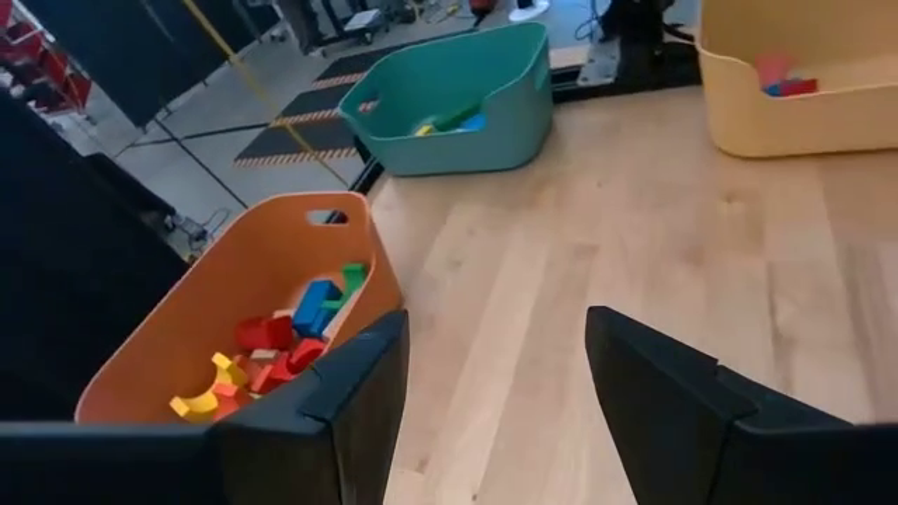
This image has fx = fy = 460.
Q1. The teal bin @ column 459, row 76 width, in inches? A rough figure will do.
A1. Approximately 10 in

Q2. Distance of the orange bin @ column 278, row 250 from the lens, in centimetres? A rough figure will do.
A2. Approximately 53 cm

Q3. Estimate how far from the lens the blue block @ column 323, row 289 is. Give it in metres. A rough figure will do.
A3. Approximately 0.50 m

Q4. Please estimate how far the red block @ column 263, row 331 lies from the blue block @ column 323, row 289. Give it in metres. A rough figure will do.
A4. Approximately 0.08 m

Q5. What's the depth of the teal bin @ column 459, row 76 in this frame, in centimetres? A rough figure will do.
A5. Approximately 68 cm

